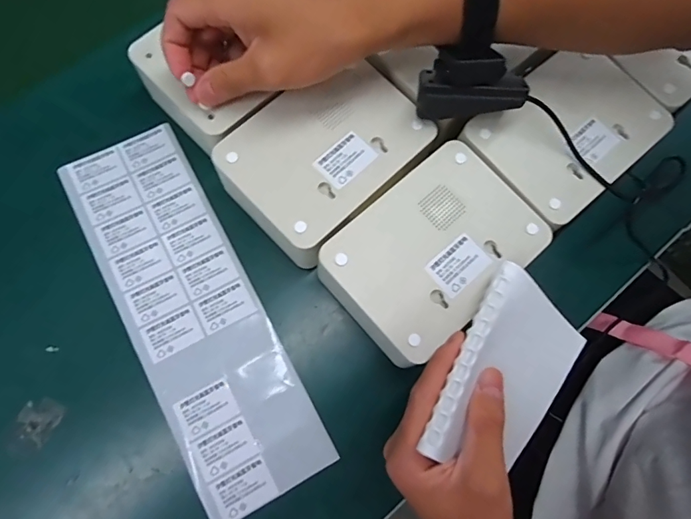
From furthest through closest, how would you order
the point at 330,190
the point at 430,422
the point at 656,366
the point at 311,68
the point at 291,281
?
the point at 656,366 > the point at 291,281 > the point at 330,190 > the point at 311,68 > the point at 430,422

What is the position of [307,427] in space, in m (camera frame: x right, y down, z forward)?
(-0.028, 0.122, 0.310)

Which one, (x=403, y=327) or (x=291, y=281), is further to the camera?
(x=291, y=281)

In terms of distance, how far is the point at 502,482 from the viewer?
0.24 m

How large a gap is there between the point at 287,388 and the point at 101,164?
237 millimetres

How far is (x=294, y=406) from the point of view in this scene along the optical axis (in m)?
0.31

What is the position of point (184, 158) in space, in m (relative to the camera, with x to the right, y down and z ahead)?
(-0.134, -0.084, 0.355)

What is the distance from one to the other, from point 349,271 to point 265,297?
81mm

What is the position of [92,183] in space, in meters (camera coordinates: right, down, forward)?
(-0.205, -0.062, 0.347)

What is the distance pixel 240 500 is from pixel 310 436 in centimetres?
6.2

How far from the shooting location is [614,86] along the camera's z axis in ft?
1.09

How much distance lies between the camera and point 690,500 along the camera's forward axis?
0.974 ft

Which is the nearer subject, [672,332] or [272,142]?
[272,142]

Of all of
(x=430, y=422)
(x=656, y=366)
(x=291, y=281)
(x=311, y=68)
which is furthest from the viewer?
(x=656, y=366)

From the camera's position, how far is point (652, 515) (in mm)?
321

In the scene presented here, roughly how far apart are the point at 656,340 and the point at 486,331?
0.32 meters

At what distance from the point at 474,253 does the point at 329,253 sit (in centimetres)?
10.0

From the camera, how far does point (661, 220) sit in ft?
1.19

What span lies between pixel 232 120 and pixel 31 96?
0.619 feet

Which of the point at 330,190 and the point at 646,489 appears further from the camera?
the point at 646,489

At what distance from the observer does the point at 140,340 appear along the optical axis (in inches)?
12.48

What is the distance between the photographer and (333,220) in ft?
0.97

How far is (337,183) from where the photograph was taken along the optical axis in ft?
0.99
